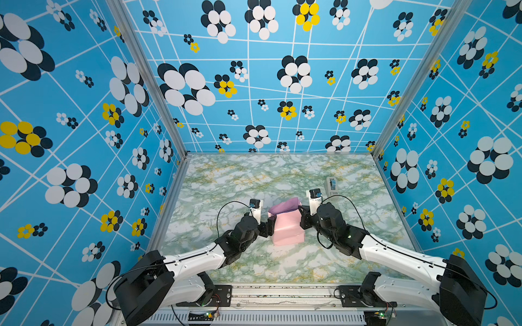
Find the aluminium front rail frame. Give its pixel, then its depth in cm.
(249, 305), 73.9 cm
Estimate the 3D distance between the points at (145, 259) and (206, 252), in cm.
15.2
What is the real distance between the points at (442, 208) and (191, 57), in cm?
119.4
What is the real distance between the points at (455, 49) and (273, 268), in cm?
107.9
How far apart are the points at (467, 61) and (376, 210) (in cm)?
66.0
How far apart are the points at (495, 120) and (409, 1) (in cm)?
49.8
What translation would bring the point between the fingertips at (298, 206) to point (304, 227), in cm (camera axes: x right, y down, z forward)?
0.4, 5.9, -9.5
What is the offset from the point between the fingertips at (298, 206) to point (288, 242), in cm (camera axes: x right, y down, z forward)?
-3.8, 16.4, 5.5
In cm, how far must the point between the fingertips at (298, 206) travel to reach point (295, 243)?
18.4
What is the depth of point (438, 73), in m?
0.810
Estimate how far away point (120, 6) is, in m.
0.696
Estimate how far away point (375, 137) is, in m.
1.194
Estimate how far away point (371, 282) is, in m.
0.654
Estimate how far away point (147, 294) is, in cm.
41.7
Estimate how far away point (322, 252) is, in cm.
86.1
